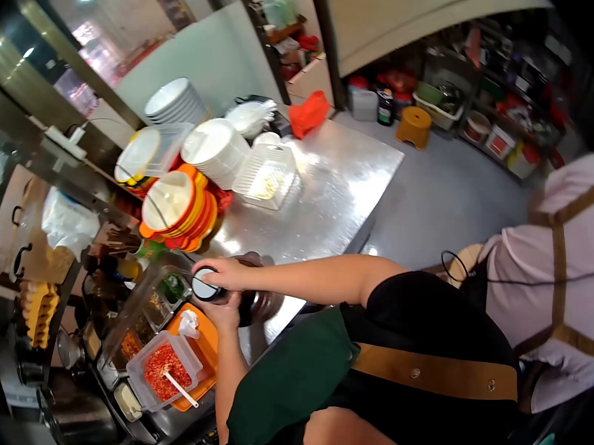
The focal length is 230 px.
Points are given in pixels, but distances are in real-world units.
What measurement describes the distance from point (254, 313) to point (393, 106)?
5.813ft

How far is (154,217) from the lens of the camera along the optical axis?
575 mm

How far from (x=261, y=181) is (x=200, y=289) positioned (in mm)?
459

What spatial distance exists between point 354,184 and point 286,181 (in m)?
0.21

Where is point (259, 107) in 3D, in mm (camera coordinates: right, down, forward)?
(-138, -448, 798)

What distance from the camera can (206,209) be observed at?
642 millimetres

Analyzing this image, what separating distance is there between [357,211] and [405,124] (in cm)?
128.8

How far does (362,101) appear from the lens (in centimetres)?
157.6

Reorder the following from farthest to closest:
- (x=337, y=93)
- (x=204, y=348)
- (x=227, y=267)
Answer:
(x=337, y=93), (x=204, y=348), (x=227, y=267)

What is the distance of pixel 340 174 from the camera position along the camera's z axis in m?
0.73

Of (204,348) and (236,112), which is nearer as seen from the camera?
(204,348)

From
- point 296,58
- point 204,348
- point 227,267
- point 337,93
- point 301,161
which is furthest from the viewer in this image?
point 296,58

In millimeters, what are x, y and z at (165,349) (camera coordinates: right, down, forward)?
(-389, 384, 524)

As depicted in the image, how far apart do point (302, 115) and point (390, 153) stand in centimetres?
33.2

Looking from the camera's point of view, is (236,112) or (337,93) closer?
(236,112)

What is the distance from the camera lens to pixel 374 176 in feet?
2.31

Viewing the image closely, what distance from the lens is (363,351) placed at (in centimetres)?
20.4

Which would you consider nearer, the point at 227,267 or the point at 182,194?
the point at 227,267

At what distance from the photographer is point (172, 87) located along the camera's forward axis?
587 mm

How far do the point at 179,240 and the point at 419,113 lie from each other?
1.76m

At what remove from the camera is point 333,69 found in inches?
58.09

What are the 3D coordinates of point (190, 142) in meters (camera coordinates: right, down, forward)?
(-0.346, -0.267, 0.657)

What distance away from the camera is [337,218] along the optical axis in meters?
0.68
